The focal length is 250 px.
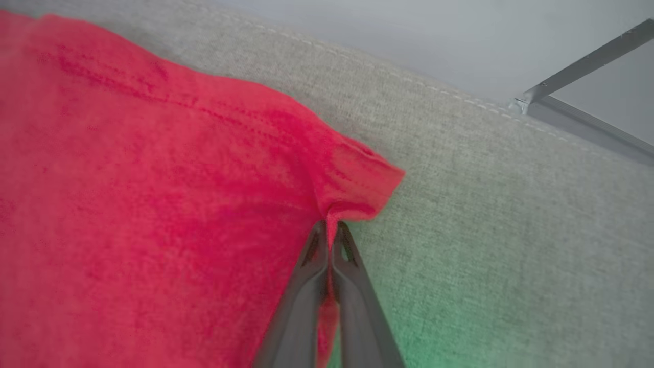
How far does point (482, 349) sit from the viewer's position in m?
0.110

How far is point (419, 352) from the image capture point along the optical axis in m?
0.107

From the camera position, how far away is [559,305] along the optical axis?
103 millimetres

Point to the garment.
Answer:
(153, 205)
